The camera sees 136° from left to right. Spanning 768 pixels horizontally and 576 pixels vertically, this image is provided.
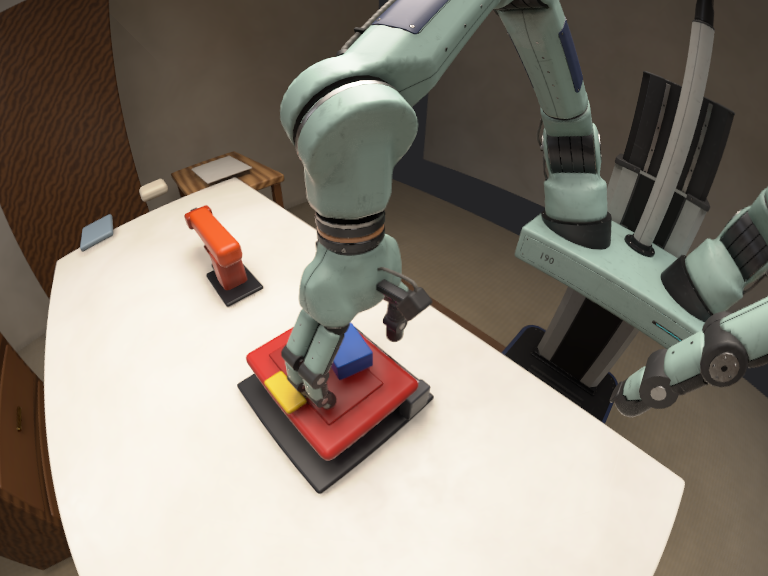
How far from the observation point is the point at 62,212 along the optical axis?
97.3 centimetres

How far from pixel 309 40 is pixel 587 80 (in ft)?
7.094

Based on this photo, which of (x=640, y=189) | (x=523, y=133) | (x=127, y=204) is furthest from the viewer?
(x=523, y=133)

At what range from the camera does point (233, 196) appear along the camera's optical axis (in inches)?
39.35

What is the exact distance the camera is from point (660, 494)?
29.9cm

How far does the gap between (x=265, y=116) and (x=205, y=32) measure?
76.2 cm

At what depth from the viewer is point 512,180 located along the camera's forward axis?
9.373 feet

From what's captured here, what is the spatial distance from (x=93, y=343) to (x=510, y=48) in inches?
129.29

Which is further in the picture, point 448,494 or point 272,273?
point 272,273

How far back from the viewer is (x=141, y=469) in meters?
0.331

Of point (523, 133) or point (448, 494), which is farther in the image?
point (523, 133)

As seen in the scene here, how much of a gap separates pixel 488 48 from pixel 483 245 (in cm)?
192.7

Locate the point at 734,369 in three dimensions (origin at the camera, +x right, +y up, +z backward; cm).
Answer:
(15.8, -3.7, -8.0)

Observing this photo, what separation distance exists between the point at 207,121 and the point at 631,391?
228.8cm

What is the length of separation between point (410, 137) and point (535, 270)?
1994mm

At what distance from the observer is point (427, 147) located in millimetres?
3415

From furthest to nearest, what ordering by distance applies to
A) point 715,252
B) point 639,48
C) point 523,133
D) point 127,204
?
point 523,133
point 639,48
point 127,204
point 715,252

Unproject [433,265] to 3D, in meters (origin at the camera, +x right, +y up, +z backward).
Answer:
(0.303, 0.138, -1.962)

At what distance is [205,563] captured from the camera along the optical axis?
253 mm

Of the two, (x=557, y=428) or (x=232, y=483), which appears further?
(x=557, y=428)

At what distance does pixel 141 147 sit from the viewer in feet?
4.725

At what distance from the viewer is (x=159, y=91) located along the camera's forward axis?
4.388 ft

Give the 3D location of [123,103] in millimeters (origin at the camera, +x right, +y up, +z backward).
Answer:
(-1493, 1057, -1212)
